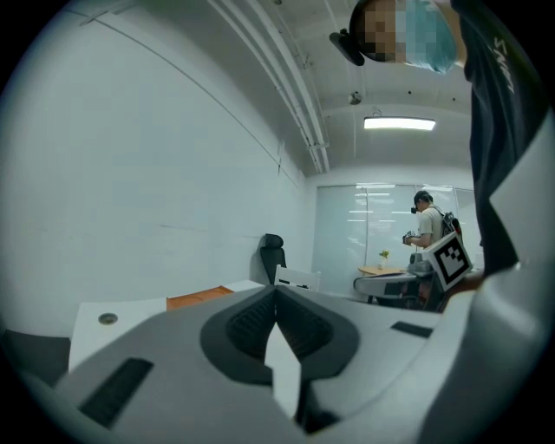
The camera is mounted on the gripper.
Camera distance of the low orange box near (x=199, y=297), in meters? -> ~0.398m
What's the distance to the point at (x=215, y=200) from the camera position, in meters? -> ~0.924m
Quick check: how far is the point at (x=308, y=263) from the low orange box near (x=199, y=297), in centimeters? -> ~246.9cm
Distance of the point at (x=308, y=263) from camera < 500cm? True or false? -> true
